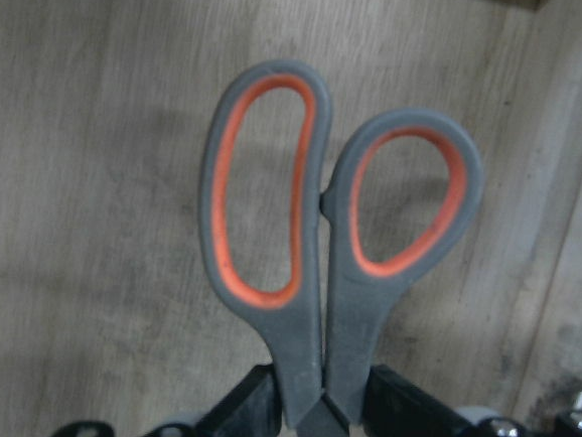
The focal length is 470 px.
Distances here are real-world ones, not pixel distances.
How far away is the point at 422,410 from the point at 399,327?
0.079 metres

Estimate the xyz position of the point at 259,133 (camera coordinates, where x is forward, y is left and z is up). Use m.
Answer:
(0.175, 0.012, 0.032)

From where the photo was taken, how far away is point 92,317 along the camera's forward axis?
0.608ft

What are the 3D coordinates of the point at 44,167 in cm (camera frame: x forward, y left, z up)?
(17.4, 9.3, 1.9)

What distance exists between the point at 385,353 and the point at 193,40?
14.4 centimetres

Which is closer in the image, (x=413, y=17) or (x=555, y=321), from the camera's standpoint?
(x=555, y=321)

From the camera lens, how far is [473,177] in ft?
0.421

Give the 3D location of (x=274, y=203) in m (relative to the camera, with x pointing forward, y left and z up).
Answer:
(0.180, 0.006, 0.006)

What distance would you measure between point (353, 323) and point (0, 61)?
155 millimetres

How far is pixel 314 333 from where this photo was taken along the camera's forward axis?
0.418 feet

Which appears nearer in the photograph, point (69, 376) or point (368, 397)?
point (368, 397)

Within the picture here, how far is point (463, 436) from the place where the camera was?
0.342 feet

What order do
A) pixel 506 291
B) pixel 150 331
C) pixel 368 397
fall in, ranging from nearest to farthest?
1. pixel 368 397
2. pixel 506 291
3. pixel 150 331

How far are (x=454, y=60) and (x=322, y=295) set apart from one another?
0.327ft

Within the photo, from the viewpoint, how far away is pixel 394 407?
12.0cm

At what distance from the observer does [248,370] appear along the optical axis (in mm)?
192

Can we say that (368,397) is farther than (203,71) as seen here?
No

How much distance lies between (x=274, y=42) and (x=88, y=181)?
0.087 metres

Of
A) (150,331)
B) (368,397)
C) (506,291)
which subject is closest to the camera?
(368,397)

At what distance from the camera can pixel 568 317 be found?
0.463ft

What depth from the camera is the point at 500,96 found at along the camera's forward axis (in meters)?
0.177

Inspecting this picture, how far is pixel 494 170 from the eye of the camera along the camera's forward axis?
0.182 m
